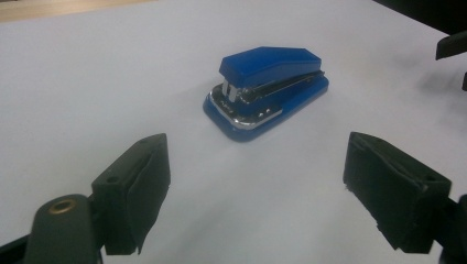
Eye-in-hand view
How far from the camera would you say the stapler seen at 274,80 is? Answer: It's roughly 20.1 centimeters from the lens.
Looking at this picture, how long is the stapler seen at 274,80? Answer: Roughly 11.3 centimeters.
